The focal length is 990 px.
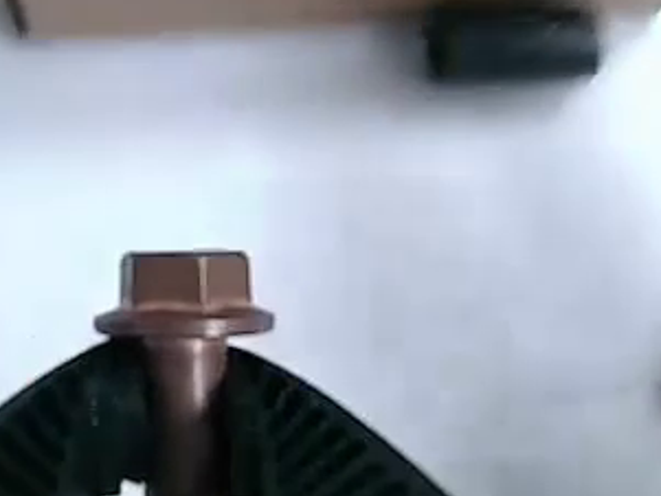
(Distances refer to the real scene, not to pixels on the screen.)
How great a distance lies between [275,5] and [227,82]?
0.021 meters

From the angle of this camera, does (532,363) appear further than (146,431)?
Yes

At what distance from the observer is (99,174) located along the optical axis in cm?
20.5

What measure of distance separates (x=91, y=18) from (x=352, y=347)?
0.086 metres

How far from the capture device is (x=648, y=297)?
22.2 centimetres

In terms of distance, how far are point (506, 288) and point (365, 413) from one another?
0.136 feet

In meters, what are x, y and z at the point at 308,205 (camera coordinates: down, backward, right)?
(-0.009, -0.212, -0.005)

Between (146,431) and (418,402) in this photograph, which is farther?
(418,402)

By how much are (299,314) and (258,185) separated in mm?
29

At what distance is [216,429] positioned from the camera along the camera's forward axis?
0.127 m

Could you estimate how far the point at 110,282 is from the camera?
198 mm

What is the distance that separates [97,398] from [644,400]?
133 mm

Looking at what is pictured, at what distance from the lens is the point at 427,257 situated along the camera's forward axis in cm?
21.4

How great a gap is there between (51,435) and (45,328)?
85 mm

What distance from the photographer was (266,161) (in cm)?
21.3

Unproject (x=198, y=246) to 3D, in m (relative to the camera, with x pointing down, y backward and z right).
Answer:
(0.000, -0.204, -0.027)

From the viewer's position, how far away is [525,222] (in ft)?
0.725

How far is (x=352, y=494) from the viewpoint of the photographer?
0.104 m

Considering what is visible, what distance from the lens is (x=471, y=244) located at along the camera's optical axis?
21.7cm

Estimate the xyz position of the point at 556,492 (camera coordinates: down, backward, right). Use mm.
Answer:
(48, -204, 44)
